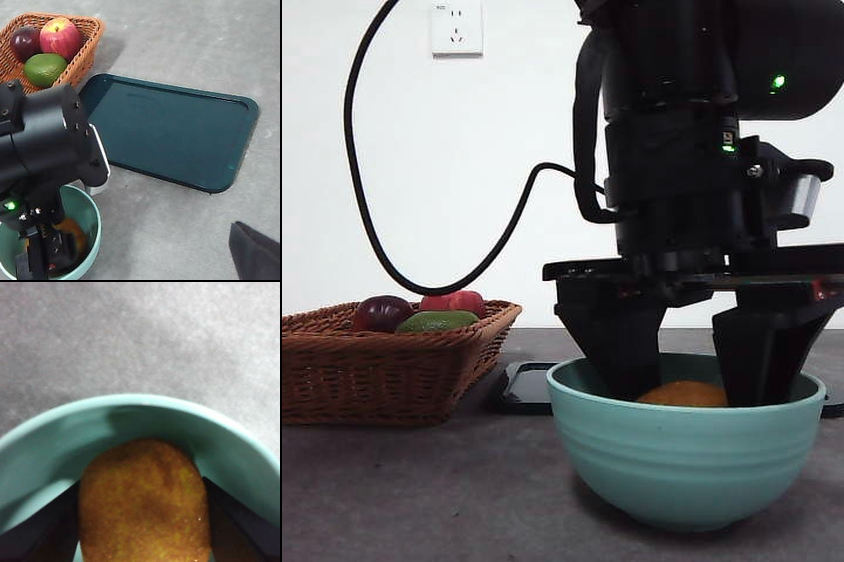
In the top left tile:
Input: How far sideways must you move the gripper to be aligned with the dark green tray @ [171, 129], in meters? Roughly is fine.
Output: Estimate: 0.11 m right.
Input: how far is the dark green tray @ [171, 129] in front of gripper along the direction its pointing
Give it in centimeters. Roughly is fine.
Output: 40 cm.
